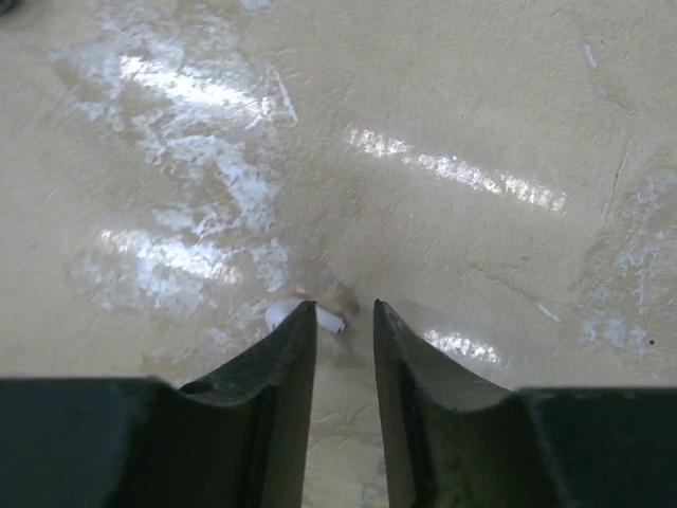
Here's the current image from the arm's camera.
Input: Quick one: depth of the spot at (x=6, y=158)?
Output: 17cm
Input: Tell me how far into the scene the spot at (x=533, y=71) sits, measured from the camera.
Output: 15cm
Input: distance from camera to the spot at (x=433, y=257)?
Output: 17cm
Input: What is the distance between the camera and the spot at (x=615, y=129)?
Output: 16cm
